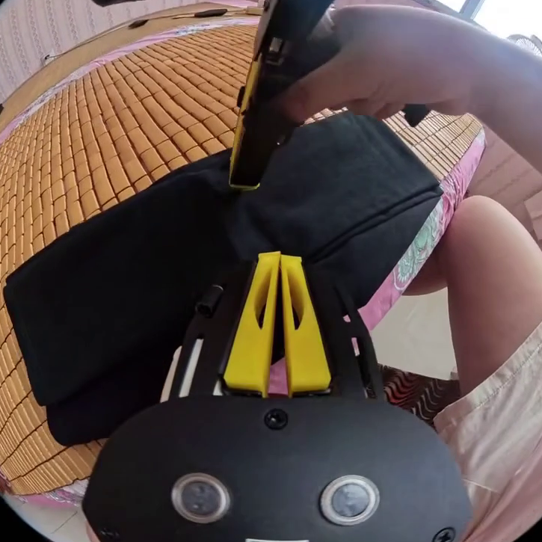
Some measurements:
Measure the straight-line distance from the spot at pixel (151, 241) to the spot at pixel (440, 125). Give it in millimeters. 657 mm
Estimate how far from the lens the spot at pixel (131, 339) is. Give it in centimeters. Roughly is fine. 15 cm
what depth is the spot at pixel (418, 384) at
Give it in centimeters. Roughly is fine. 29 cm
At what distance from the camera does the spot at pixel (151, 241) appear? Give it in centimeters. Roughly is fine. 17 cm
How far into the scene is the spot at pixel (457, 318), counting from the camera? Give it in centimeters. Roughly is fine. 26 cm
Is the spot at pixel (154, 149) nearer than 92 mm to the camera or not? No
